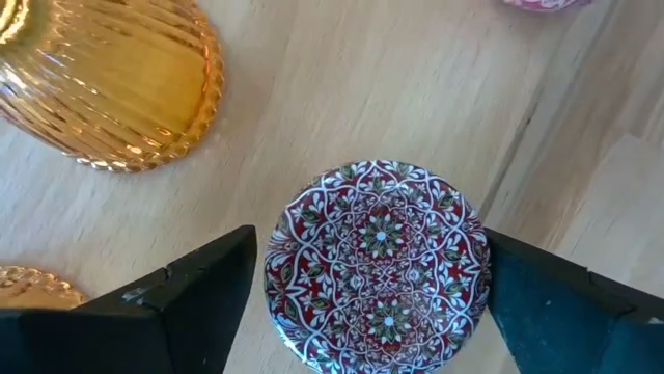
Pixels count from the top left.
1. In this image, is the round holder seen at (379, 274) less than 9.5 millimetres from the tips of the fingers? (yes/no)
no
